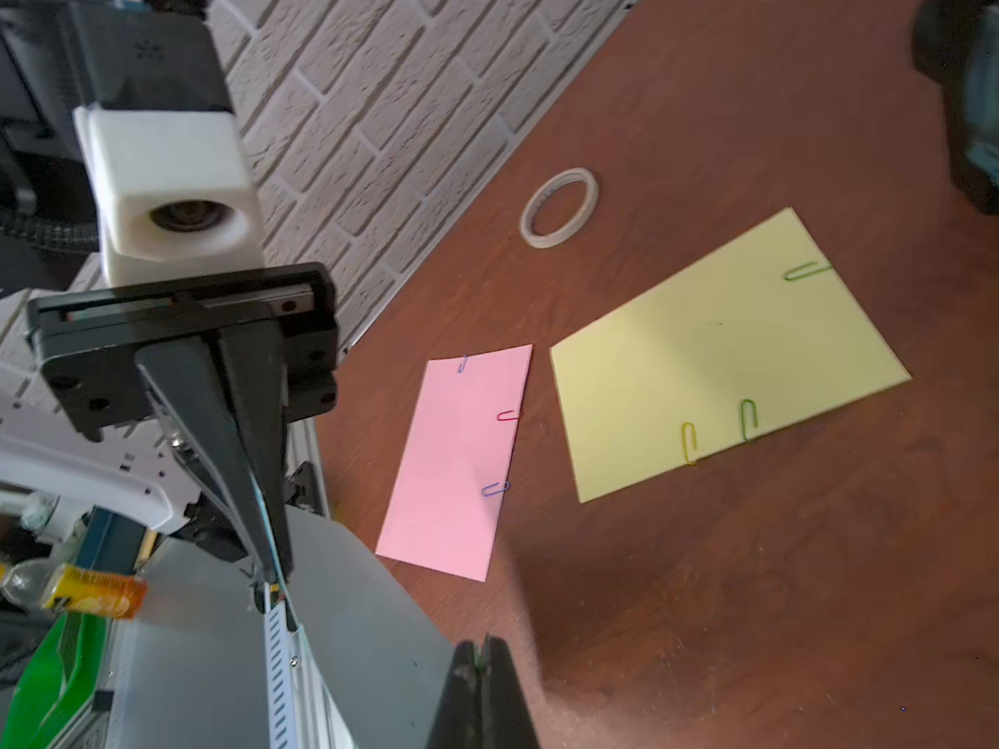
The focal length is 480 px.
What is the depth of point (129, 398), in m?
0.18
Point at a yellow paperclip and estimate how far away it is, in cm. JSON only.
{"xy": [690, 445], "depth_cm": 33.1}
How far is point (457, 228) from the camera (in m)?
0.65
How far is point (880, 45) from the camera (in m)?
0.36
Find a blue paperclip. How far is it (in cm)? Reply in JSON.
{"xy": [495, 488], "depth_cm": 42.7}
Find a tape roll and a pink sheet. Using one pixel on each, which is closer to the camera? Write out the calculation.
Tape roll: pixel (559, 207), depth: about 53.4 cm
Pink sheet: pixel (459, 459), depth: about 47.0 cm
Depths: 47.0 < 53.4
Answer: pink sheet
